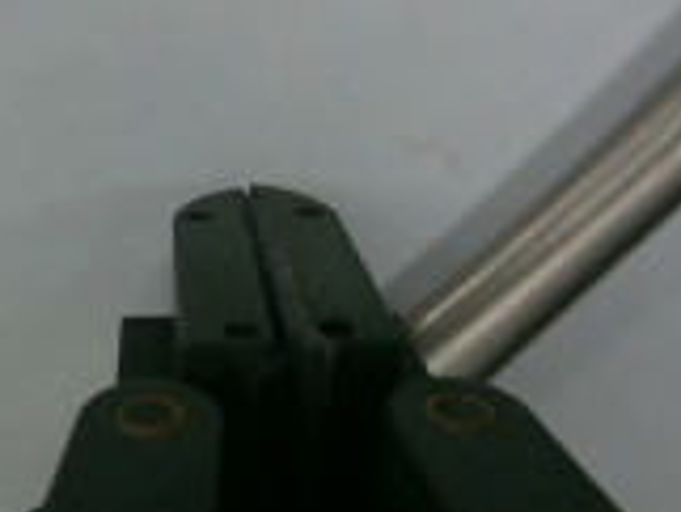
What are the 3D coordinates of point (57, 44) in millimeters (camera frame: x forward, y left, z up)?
(103, 33, 25)

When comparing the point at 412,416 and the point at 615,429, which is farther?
the point at 615,429

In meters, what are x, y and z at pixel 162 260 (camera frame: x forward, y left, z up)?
(0.107, 0.021, 0.000)

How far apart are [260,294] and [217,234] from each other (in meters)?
0.010

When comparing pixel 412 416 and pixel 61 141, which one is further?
pixel 61 141

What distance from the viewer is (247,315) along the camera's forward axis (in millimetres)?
77

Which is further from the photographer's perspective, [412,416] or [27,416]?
[27,416]

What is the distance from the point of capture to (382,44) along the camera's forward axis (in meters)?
0.107

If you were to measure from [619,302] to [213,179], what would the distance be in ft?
0.161

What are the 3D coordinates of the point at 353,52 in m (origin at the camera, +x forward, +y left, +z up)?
(0.106, -0.001, 0.023)

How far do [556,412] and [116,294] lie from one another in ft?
0.176

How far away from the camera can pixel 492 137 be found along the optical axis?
0.109 m

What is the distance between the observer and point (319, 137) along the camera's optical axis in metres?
0.107

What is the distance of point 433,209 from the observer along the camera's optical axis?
0.110 meters

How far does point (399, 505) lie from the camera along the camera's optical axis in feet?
0.230

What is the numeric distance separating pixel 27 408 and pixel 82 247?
0.021 meters

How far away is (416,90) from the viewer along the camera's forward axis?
0.353 feet

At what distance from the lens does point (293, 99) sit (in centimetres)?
10.6

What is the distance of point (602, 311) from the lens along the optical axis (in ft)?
0.373

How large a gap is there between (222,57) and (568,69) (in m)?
0.039

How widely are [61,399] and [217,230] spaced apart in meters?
0.036
